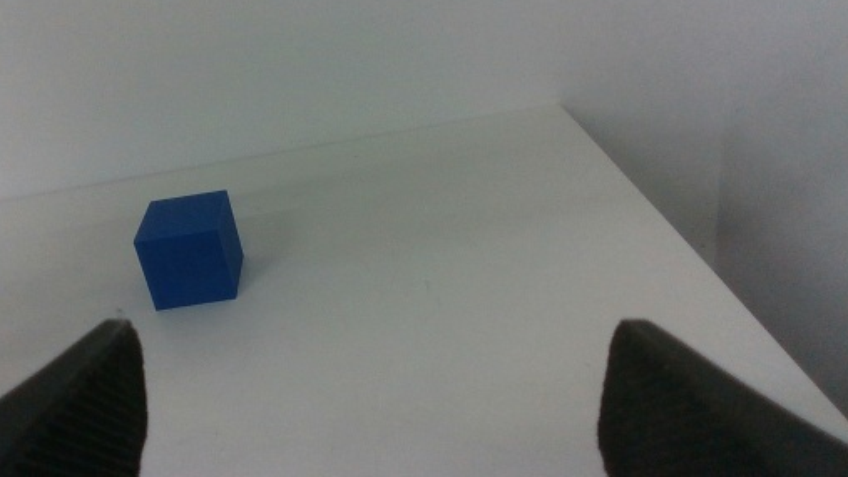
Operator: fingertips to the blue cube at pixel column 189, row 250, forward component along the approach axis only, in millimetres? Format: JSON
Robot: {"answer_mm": 303}
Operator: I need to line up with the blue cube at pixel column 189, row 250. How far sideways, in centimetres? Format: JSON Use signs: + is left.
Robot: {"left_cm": 9.3}
